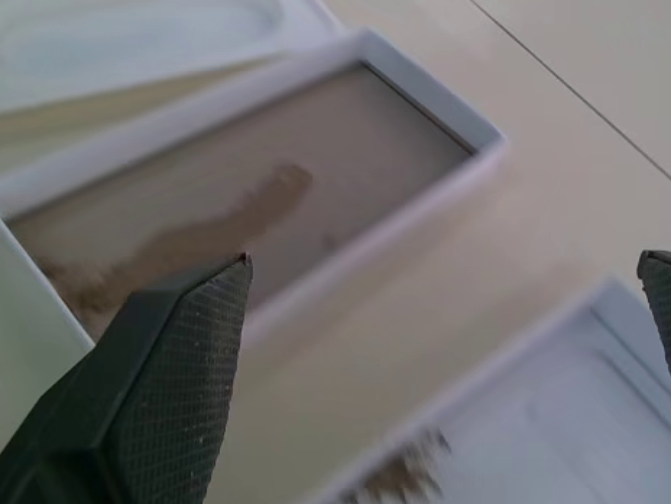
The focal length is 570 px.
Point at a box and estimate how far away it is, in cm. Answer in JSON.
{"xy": [253, 197], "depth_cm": 22.5}
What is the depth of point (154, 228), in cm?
20.7
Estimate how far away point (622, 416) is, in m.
0.201
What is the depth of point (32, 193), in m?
0.205
